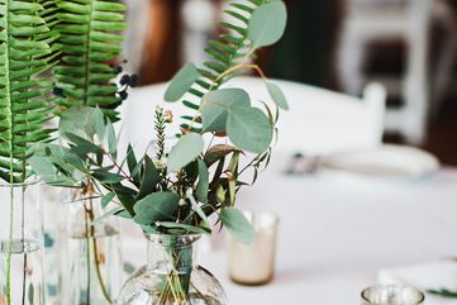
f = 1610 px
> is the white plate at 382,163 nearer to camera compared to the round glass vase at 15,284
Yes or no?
No
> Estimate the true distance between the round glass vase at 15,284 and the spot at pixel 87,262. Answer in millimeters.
100 mm
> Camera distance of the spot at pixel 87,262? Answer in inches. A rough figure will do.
57 in
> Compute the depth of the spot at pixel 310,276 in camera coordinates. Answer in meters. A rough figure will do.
1.69 m
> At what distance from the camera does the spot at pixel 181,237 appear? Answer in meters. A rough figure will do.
1.27 m
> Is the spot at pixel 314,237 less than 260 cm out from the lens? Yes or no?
Yes
